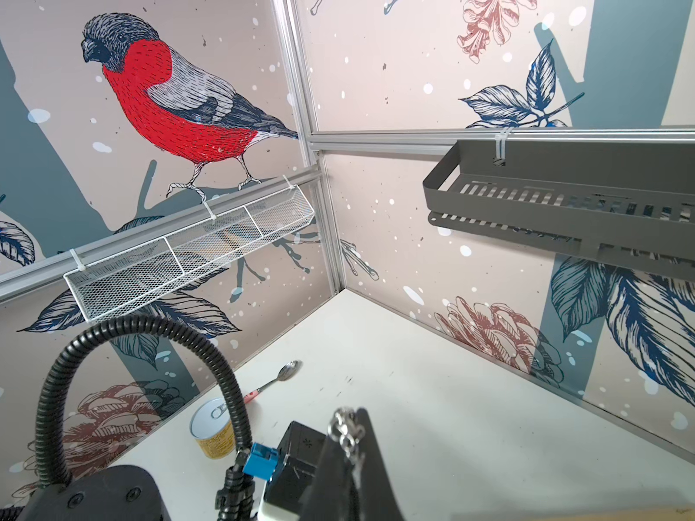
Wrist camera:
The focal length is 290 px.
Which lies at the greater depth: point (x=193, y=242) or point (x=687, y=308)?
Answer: point (x=193, y=242)
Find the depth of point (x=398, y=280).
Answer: 30.2 inches
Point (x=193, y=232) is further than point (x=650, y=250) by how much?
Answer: 12.5 inches
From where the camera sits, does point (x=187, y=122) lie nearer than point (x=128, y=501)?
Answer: no
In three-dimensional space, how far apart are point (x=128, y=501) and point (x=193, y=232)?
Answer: 19.5 inches
